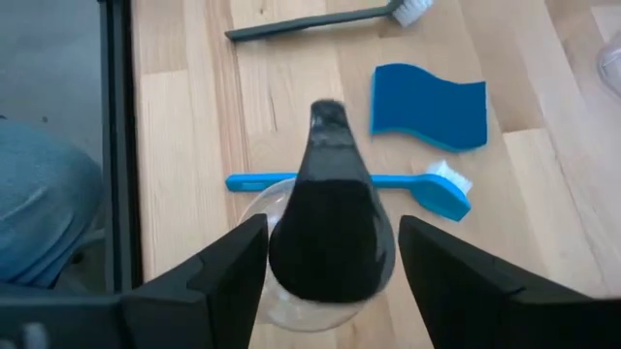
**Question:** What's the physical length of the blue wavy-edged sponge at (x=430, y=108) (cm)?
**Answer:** 10.6 cm

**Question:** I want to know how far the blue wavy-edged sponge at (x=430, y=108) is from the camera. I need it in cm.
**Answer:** 28.6 cm

